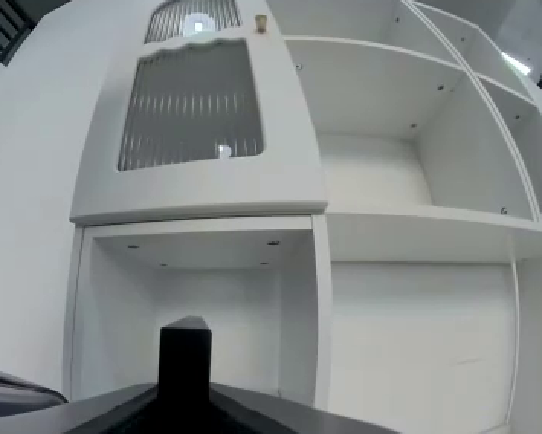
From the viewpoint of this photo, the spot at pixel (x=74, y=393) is 14.4cm away.
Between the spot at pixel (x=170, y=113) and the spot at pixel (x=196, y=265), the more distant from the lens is the spot at pixel (x=196, y=265).
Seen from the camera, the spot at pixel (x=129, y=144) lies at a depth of 25.8cm.
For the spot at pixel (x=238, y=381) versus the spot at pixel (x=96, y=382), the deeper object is the spot at pixel (x=238, y=381).
